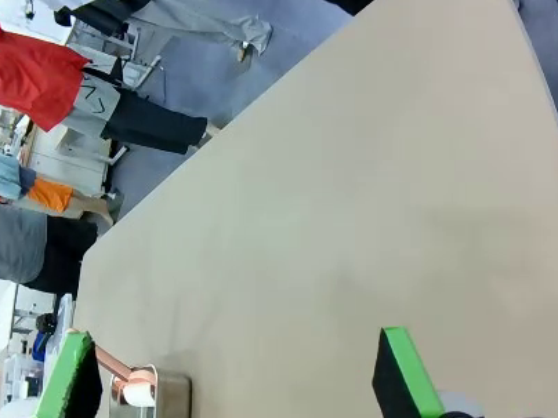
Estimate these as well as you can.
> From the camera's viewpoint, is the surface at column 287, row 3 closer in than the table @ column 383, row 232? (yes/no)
no
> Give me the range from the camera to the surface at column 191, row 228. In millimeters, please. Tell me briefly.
750 mm.
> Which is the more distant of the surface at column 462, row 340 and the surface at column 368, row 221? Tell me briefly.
The surface at column 368, row 221 is farther.
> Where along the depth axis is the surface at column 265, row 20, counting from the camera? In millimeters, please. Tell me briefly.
The surface at column 265, row 20 sits about 2718 mm away.
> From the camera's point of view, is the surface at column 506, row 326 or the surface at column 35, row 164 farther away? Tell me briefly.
The farther one is the surface at column 35, row 164.
